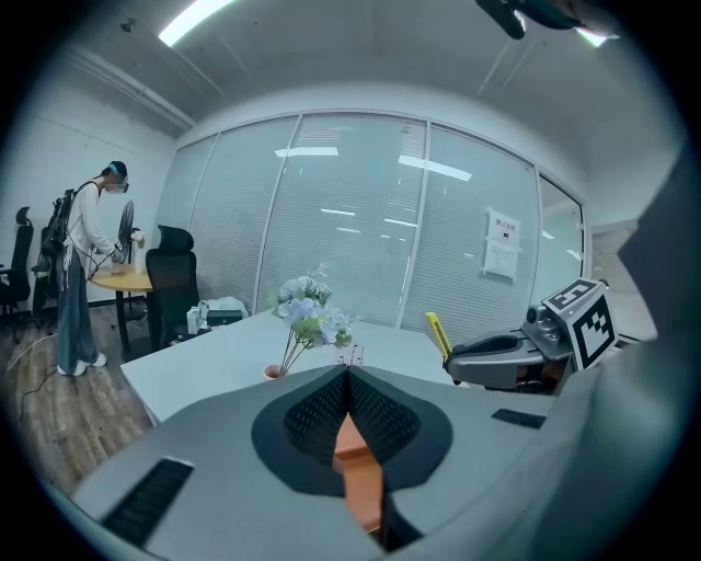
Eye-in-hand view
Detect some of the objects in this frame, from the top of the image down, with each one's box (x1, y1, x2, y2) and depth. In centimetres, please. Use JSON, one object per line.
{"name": "blue flower bouquet", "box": [266, 264, 355, 378], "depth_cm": 25.0}
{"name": "white plastic bag", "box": [204, 296, 249, 319], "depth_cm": 114.7}
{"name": "terracotta flower pot", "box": [264, 365, 281, 380], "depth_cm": 27.6}

